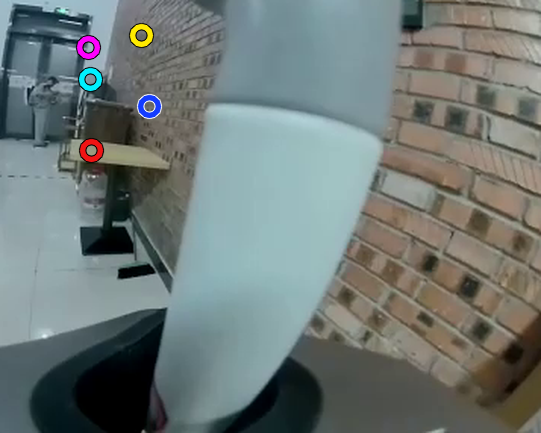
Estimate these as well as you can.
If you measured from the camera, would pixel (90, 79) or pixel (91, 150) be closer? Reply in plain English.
Pixel (91, 150) is closer to the camera.
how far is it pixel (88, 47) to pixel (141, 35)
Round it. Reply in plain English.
My estimate is 352 cm.
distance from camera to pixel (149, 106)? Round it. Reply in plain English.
It's 156 cm away.
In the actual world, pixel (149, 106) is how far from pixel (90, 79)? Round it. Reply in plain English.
About 364 cm.
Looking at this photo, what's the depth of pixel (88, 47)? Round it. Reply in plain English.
325 cm, roughly.
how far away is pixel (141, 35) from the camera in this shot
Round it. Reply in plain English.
Depth: 178 cm.
